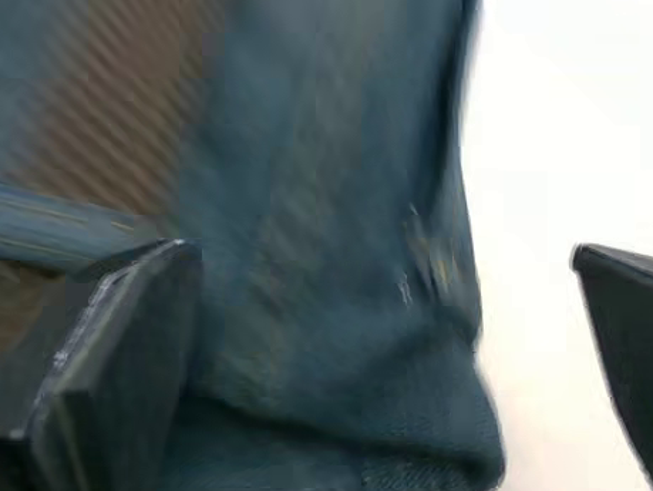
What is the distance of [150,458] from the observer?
0.248 ft

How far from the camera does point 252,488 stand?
0.353 ft

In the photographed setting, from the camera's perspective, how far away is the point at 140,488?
7.3cm

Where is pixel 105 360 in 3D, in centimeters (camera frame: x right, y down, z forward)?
(-2.5, 1.3, 6.4)

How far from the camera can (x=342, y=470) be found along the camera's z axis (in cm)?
11.4

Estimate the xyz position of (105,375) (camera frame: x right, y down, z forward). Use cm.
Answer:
(-2.5, 1.4, 6.4)

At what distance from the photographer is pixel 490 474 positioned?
0.380ft

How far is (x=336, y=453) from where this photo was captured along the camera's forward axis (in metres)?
0.11

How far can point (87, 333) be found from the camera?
0.213 feet

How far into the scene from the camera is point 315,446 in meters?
0.11

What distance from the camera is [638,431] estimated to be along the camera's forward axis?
8.1cm

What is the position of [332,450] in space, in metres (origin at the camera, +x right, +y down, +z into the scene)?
(0.001, 0.041, 0.113)
